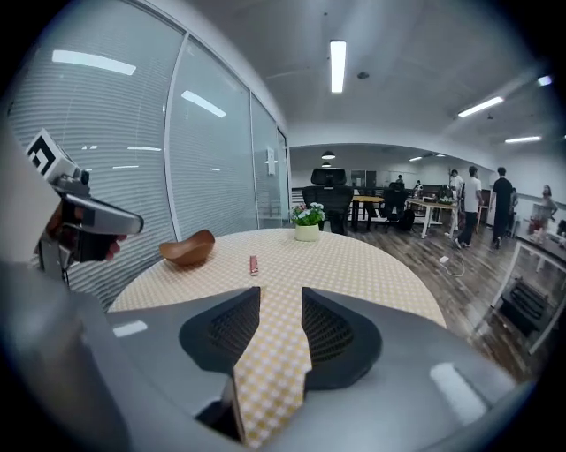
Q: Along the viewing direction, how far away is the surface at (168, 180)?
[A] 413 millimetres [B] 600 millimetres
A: [B] 600 millimetres
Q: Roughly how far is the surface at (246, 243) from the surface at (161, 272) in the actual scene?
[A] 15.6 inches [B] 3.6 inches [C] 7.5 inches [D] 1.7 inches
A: [A] 15.6 inches
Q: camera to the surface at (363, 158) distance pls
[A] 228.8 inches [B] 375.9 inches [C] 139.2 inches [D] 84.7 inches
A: [C] 139.2 inches
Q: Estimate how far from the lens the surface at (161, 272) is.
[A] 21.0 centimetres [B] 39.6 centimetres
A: [B] 39.6 centimetres
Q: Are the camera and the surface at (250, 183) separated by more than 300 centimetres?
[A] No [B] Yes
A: [A] No
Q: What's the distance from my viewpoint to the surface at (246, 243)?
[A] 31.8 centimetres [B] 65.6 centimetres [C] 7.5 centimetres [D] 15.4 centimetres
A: [B] 65.6 centimetres
